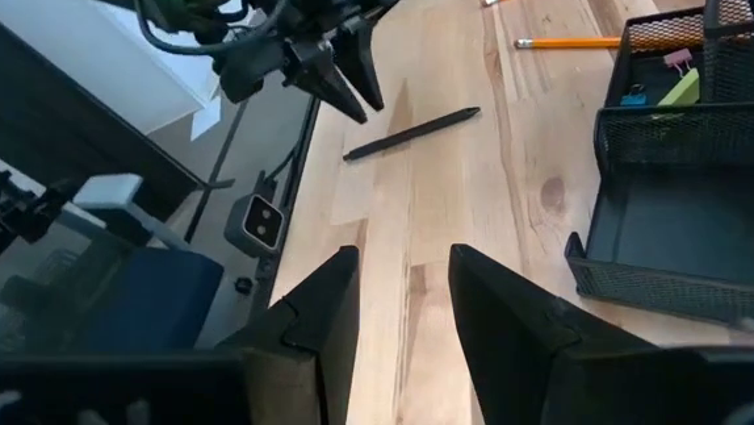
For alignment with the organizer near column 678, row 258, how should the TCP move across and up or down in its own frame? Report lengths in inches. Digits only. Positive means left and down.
[-6.4, 2.5]
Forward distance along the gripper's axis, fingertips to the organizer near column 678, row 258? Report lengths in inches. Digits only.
4.5
